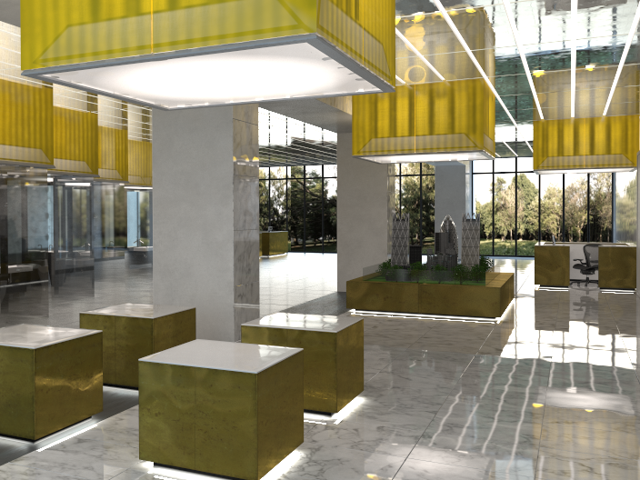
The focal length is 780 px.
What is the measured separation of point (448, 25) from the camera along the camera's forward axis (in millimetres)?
14624

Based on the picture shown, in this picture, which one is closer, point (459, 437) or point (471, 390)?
point (459, 437)

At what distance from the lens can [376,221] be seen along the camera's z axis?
27.5m

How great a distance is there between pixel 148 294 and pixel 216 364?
18.0 m

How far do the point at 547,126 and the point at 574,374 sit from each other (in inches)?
700

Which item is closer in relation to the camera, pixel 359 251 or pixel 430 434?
pixel 430 434

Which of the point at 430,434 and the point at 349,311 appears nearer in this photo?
the point at 430,434

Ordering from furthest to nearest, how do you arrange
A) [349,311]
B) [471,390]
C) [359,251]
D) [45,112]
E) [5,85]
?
1. [359,251]
2. [349,311]
3. [45,112]
4. [5,85]
5. [471,390]

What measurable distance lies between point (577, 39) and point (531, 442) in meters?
9.20

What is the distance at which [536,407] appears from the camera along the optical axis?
1201 centimetres

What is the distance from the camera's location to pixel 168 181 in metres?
14.4

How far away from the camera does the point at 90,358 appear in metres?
9.48

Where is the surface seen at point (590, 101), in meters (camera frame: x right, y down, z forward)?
(7.53, -4.08, 26.13)

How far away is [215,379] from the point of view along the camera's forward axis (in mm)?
7724

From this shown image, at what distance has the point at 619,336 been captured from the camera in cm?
1928

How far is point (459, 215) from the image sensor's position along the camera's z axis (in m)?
49.1

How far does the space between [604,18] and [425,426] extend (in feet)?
26.9

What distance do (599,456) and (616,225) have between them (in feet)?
128

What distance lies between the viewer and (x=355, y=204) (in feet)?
90.6

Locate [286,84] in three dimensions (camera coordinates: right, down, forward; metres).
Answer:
(-0.37, -1.79, 9.18)

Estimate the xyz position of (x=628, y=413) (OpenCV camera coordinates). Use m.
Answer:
(3.86, 2.28, 12.03)

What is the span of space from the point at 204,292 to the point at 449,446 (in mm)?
5856

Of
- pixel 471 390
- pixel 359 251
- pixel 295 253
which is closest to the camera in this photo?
pixel 471 390
